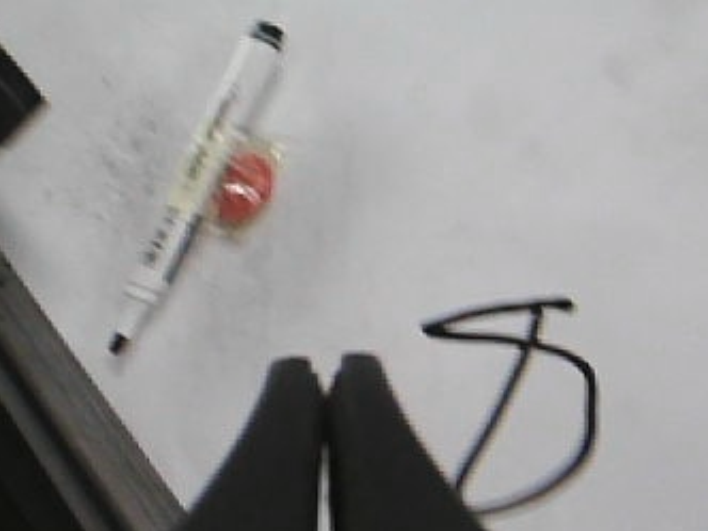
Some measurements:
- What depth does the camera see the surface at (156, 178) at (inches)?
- About 16.7 in
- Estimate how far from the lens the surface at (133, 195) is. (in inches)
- About 16.8 in
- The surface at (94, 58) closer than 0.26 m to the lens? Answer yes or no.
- No
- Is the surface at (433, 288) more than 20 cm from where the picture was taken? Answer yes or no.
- Yes
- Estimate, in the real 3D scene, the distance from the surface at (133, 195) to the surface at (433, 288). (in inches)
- About 5.5 in
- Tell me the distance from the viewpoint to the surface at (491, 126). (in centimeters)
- About 37.3 cm
